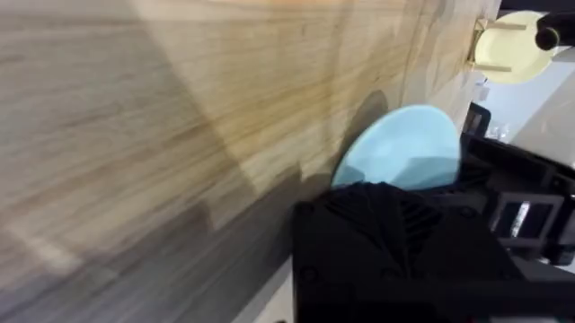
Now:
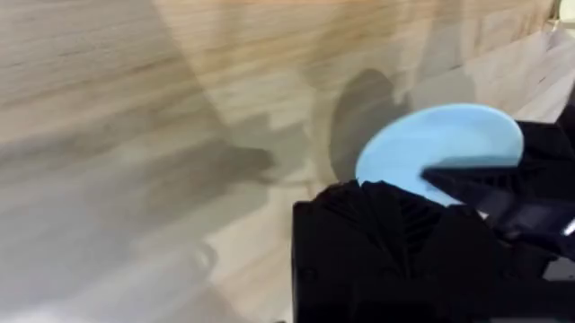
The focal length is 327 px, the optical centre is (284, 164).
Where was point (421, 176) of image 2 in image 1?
hidden
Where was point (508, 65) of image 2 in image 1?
[445, 101]
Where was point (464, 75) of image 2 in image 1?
hidden
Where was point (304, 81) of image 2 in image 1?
[333, 131]
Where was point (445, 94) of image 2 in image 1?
hidden
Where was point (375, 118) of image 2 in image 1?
hidden
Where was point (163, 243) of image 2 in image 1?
out of view
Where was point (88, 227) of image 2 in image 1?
out of view
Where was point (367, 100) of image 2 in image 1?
hidden
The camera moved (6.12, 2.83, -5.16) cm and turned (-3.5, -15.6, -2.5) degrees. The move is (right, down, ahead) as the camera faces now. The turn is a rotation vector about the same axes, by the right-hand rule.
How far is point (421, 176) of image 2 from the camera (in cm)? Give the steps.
Match in image 1: hidden, so can't triangulate
Estimated depth ≈ 25.6 cm
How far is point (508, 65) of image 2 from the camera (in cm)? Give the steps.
Match in image 1: (445, 101)
Lens distortion: small
With the camera's turn undone = (445, 101) rotated by (3.5, 15.6, 2.5) degrees = (584, 75)
Parallax in x = 584 - 508 = 76 px
Pixels from centre = 584 - 284 = 300 px
Depth = (focal length · move right - pixels from centre · move ahead) / parallax = (327 · 6.12 - 300 · (-5.16)) / 76 = (2001.24 - (-1548)) / 76 = 3549.24 / 76 = 46.7 cm
